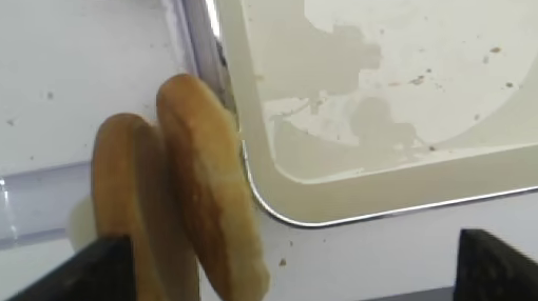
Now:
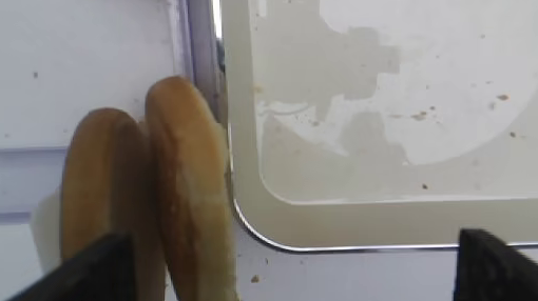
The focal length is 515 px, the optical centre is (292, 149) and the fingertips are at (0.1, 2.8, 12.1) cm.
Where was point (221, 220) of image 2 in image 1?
[241, 196]
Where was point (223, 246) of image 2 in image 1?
[246, 220]
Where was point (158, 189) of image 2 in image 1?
[179, 183]
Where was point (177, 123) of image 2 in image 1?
[189, 114]
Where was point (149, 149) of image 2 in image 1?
[164, 148]
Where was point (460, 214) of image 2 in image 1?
[469, 169]
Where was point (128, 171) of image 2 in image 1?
[149, 166]
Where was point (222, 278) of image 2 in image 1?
[249, 251]
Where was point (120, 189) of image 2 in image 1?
[145, 183]
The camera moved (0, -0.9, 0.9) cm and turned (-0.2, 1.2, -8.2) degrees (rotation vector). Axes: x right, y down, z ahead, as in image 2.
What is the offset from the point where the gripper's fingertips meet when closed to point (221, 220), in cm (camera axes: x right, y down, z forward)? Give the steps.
Same point in image 1: (241, 196)
Lens distortion: small
Without the rotation = (241, 196) rotated by (0.2, -1.2, 8.2) degrees = (224, 186)
Parallax in y = 186 - 220 = -34 px
Pixels from centre = 186 - 149 = 37 px
Depth = (focal length * move down - pixels from centre * move ahead) / parallax = (515 * (-0.9) - 37 * 0.9) / (-34) = (-463.5 - 33.3) / (-34) = -496.8 / (-34) = 14.6 cm
Right of the camera = (x - centre x) * depth / focal length = (221 - 292) * 14.6 / 515 = -2.0 cm
Down from the camera = (y - centre y) * depth / focal length = (220 - 149) * 14.6 / 515 = 2.0 cm
Offset = (right, down, depth) - fingertips = (-2.0, 2.0, 14.6) - (0.1, 2.8, 12.1) = (-2.1, -0.8, 2.5) cm
Would the fingertips close on that exact spot? no
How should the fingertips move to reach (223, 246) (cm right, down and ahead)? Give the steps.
Same point in image 1: (246, 220)
Lens distortion: small
Without the rotation = (246, 220) rotated by (0.2, -1.2, 8.2) degrees = (226, 210)
Parallax in y = 210 - 246 = -36 px
Pixels from centre = 210 - 149 = 61 px
Depth = (focal length * move down - pixels from centre * move ahead) / parallax = (515 * (-0.9) - 61 * 0.9) / (-36) = (-463.5 - 54.9) / (-36) = -518.4 / (-36) = 14.4 cm
Right of the camera = (x - centre x) * depth / focal length = (223 - 292) * 14.4 / 515 = -1.9 cm
Down from the camera = (y - centre y) * depth / focal length = (246 - 149) * 14.4 / 515 = 2.7 cm
Offset = (right, down, depth) - fingertips = (-1.9, 2.7, 14.4) - (0.1, 2.8, 12.1) = (-2.0, -0.1, 2.3) cm
Would the fingertips close on that exact spot? no
